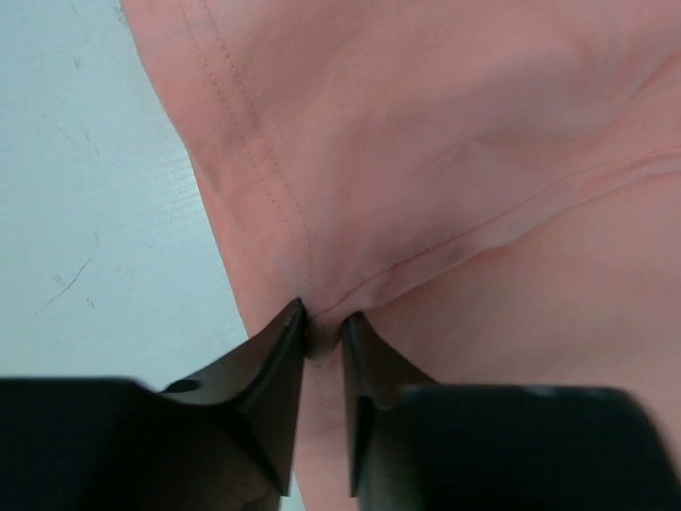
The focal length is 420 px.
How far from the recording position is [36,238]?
16.1 centimetres

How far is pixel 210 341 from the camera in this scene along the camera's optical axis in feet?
0.55

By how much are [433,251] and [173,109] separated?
0.10m

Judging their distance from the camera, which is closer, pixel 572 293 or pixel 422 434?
pixel 422 434

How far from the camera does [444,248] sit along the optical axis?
0.469 feet

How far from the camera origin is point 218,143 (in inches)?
5.65

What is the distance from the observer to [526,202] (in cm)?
13.8

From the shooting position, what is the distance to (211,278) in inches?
6.30

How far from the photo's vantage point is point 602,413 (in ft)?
0.10

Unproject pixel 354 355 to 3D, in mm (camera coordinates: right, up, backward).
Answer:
(4, -22, -94)

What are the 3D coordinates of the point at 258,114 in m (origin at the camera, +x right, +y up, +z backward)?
(-0.027, 0.049, -0.140)

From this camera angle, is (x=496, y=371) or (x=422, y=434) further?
(x=496, y=371)

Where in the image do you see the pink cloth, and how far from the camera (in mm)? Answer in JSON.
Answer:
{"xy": [448, 160], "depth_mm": 137}

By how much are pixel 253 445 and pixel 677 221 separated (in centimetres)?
15.4

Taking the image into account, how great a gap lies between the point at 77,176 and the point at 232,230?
63mm

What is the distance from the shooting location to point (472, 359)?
6.10 inches

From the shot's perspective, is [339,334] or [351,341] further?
[339,334]
